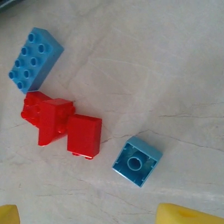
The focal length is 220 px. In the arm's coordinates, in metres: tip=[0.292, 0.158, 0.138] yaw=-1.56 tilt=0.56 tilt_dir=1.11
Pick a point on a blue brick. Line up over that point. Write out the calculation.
Blue brick: at (137, 161)
Going straight down, the gripper lands at: (147, 150)
Offset right in the image ~ -0.010 m
Offset up in the image ~ -0.013 m
Image right, in the arm's axes = (cos(yaw), sin(yaw)) = (cos(-1.56), sin(-1.56)) = (0.011, -1.000)
Image up, in the arm's axes = (-sin(yaw), cos(yaw)) = (1.000, 0.011)
Move = offset right * image right + offset up * image up = -0.010 * (0.011, -1.000) + (-0.013) * (1.000, 0.011) = (-0.013, 0.010) m
Target = tip + move = (0.292, 0.158) + (-0.013, 0.010) = (0.279, 0.168) m
Distance to move = sqrt((-0.013)**2 + 0.010**2) = 0.016 m
Lined up before moving (within 0.02 m)? 0.016 < 0.02, so yes
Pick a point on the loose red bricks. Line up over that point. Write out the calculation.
Loose red bricks: at (61, 124)
Going straight down, the gripper lands at: (147, 150)
Offset right in the image ~ -0.086 m
Offset up in the image ~ 0.017 m
Image right, in the arm's axes = (cos(yaw), sin(yaw)) = (cos(-1.56), sin(-1.56)) = (0.011, -1.000)
Image up, in the arm's axes = (-sin(yaw), cos(yaw)) = (1.000, 0.011)
Move = offset right * image right + offset up * image up = -0.086 * (0.011, -1.000) + 0.017 * (1.000, 0.011) = (0.016, 0.086) m
Target = tip + move = (0.292, 0.158) + (0.016, 0.086) = (0.308, 0.244) m
Distance to move = sqrt(0.016**2 + 0.086**2) = 0.087 m
Lined up before moving (within 0.02 m)? 0.087 >= 0.02, so no
